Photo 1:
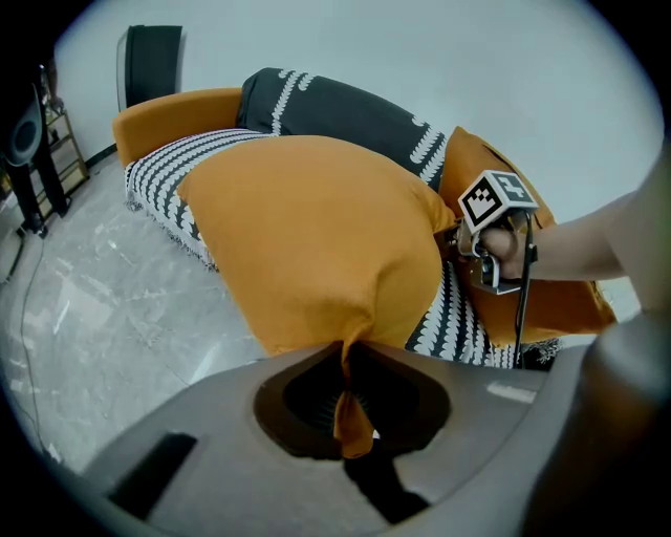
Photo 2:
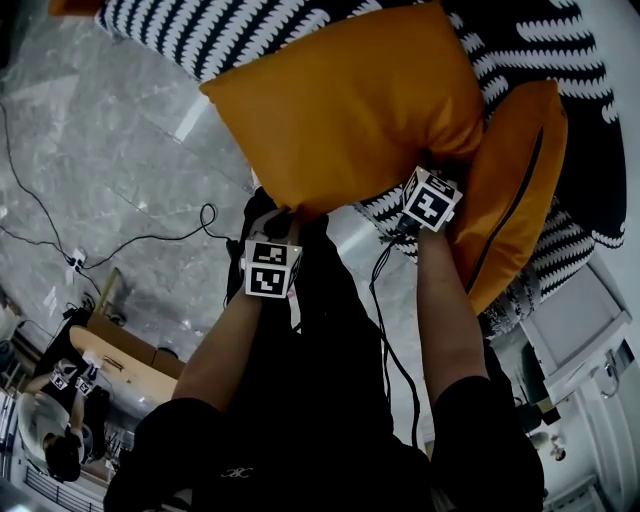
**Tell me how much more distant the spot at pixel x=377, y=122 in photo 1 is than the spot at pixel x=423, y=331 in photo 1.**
173 millimetres

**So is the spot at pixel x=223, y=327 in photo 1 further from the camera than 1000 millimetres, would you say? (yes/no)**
no

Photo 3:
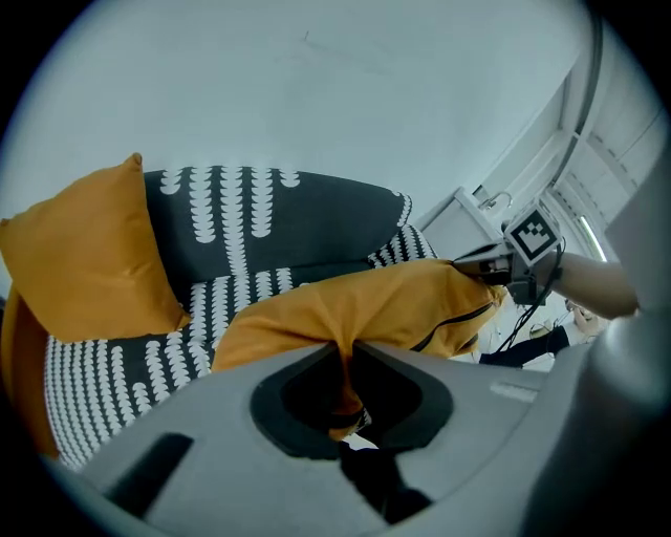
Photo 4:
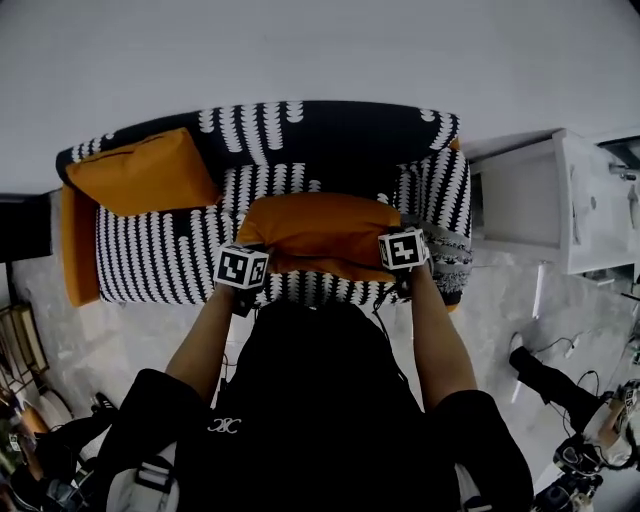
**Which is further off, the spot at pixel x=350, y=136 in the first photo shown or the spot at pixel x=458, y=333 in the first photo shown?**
the spot at pixel x=350, y=136 in the first photo shown

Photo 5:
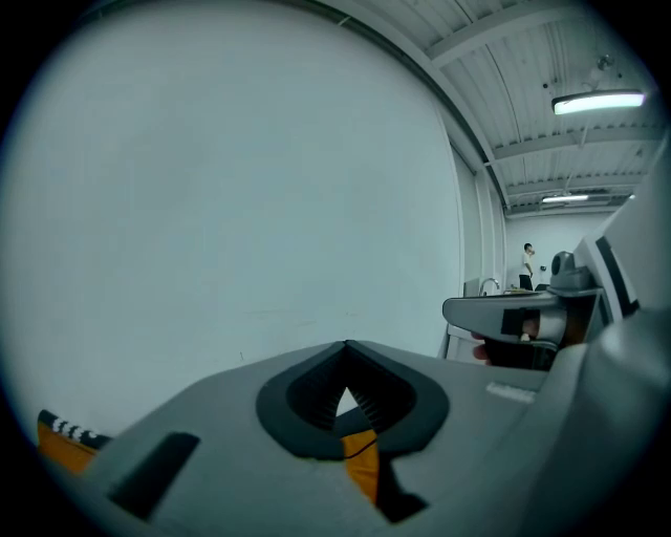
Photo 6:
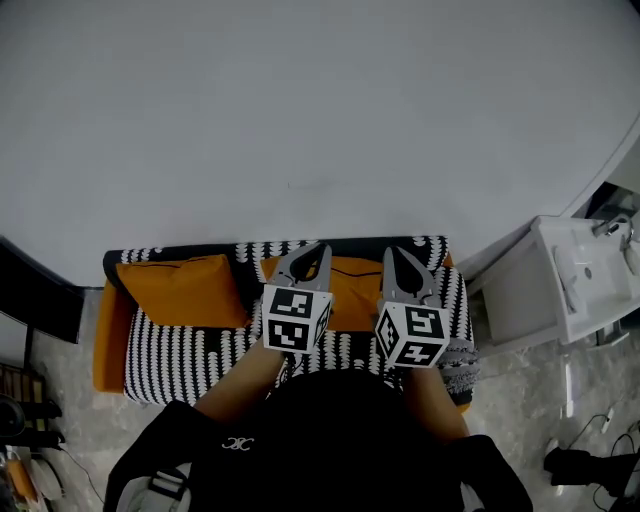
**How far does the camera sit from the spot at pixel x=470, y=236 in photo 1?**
206 millimetres

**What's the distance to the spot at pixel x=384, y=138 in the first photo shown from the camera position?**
485 millimetres

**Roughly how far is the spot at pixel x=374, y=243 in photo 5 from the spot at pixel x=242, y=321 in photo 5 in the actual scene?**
390 millimetres

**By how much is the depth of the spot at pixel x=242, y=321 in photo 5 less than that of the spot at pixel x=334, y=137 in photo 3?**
48 millimetres

